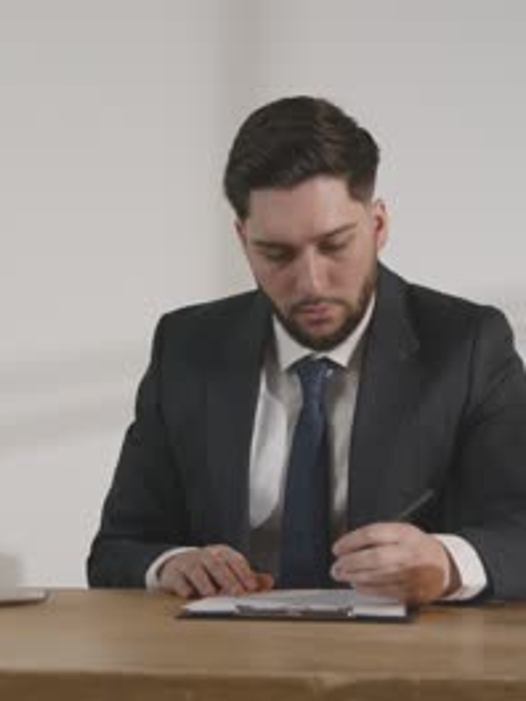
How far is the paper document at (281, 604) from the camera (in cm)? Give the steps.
Edges: (180, 608), (408, 608)
True size ≈ 21.1 cm
Size in pixels = 408 - 180 = 228 px
Focal length ≈ 1560 px
Distance from the camera = focal length · true size / size in pixels = 1560 · 21.1 / 228 = 144.4 cm
